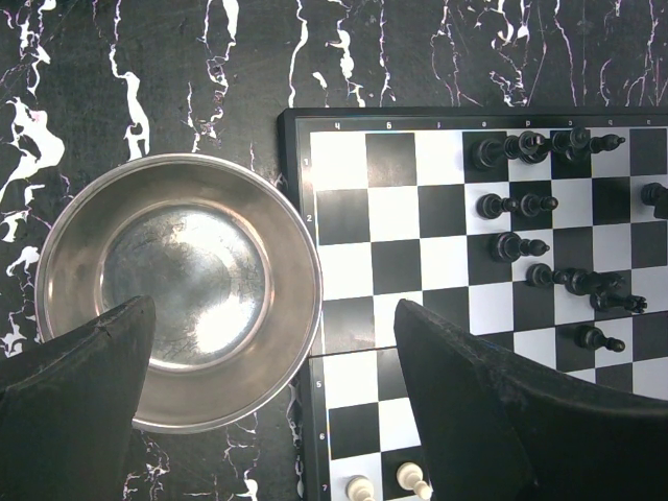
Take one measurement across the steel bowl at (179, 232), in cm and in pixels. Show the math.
Real span ≈ 13.8 cm
Opposite edges: (81, 192), (286, 382)
Apparent span = √((286 − 81)² + (382 − 192)²) = 280 px
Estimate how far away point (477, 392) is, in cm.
8.8
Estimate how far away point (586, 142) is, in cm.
27.6
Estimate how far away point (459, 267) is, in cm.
27.8
